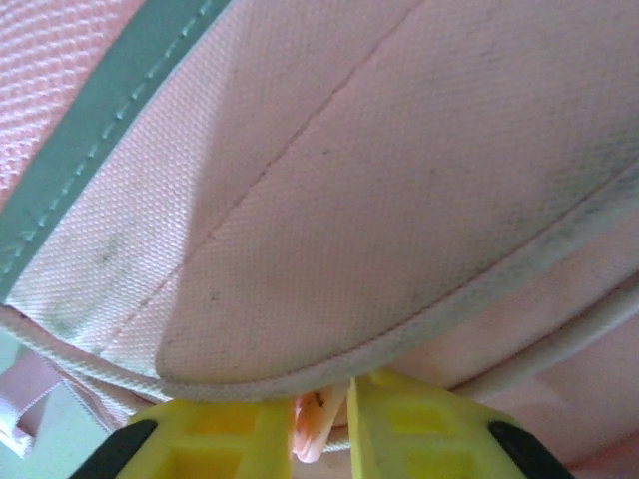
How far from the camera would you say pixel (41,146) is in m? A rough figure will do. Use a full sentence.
Seen from the camera, pixel (41,146) lies at a depth of 0.07 meters.
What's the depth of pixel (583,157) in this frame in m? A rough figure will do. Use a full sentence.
The depth of pixel (583,157) is 0.06 meters.
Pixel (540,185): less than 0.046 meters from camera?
No
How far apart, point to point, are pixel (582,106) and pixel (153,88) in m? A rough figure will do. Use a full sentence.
Pixel (582,106) and pixel (153,88) are 0.07 meters apart.
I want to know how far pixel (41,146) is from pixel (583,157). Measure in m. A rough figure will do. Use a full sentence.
The estimated distance from pixel (583,157) to pixel (41,146) is 0.10 meters.
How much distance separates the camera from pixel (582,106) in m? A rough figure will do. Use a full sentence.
Looking through the camera, pixel (582,106) is about 0.06 meters away.
